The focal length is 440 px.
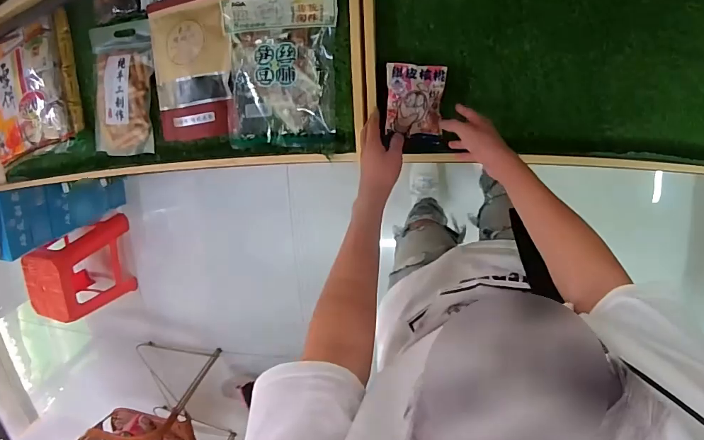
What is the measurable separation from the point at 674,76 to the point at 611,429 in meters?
0.756

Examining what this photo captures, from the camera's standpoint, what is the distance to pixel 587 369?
0.840ft

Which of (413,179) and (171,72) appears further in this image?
(413,179)

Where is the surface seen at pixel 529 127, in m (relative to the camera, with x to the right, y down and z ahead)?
(0.321, -0.175, 0.738)

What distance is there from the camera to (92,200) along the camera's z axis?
4.640 feet

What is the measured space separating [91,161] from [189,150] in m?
0.332

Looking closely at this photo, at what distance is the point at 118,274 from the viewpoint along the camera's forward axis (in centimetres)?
173.4

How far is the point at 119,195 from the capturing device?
1566 millimetres

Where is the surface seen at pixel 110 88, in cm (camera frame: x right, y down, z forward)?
(-52.7, -28.5, 80.0)

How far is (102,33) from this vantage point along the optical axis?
779 millimetres

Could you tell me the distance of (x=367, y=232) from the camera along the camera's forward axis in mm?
553

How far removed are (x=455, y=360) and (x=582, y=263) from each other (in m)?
0.175

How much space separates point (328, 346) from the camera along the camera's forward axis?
44.1cm

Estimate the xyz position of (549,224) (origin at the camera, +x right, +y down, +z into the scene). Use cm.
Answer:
(22.5, 0.3, 46.1)

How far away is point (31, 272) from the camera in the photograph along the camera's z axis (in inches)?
57.14

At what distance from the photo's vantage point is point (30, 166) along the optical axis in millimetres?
940

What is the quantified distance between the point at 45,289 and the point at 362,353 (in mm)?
1557

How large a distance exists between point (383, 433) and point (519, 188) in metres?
0.360

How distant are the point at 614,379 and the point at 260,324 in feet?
5.795
